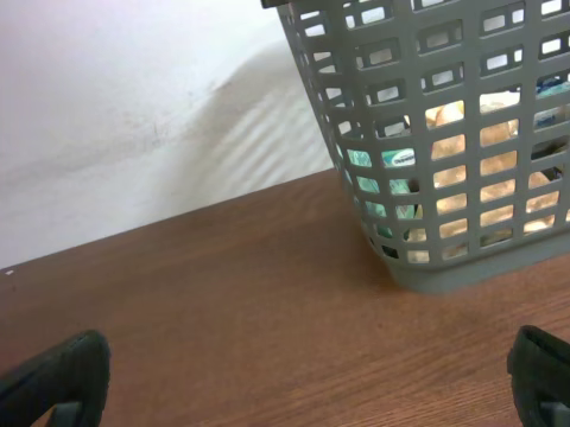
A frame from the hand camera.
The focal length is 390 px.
camera proximity pixel (355, 80) vs pixel (156, 128): Pixel (355, 80).
pixel (141, 27)–pixel (107, 29) distance: 0.043 m.
pixel (107, 29) z distance from camera: 0.521 m.
larger camera distance pixel (141, 27) or pixel (150, 201): Pixel (150, 201).
spatial distance pixel (150, 201) to pixel (171, 399): 0.376 m.
pixel (165, 285) behind pixel (171, 399) (depth): 0.154 m.
range pixel (156, 128) to pixel (165, 285): 0.239 m.
